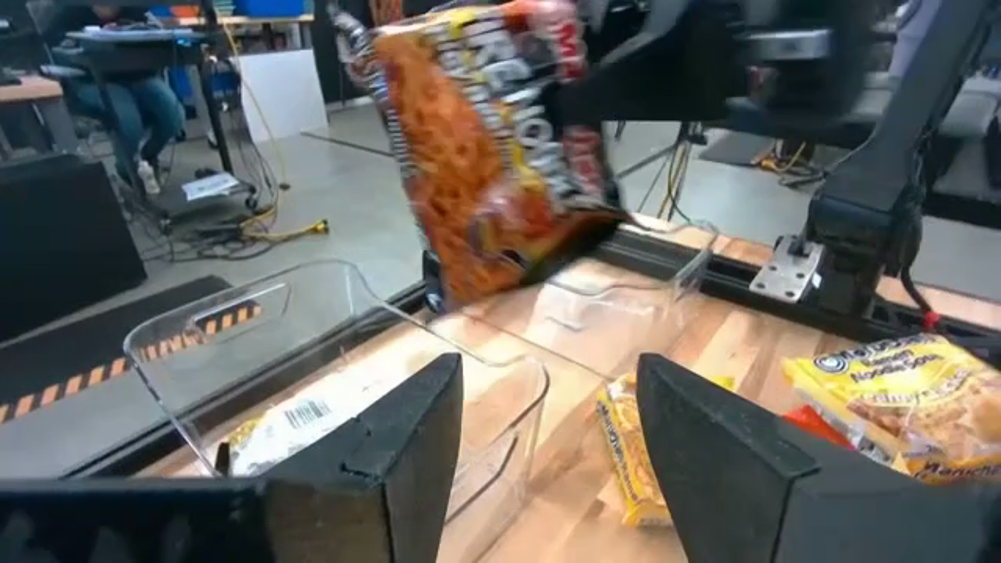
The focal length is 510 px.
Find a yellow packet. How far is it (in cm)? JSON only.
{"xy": [648, 513], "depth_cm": 32.0}
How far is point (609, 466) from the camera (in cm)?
37.2
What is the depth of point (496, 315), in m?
0.55
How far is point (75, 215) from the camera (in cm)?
197.8
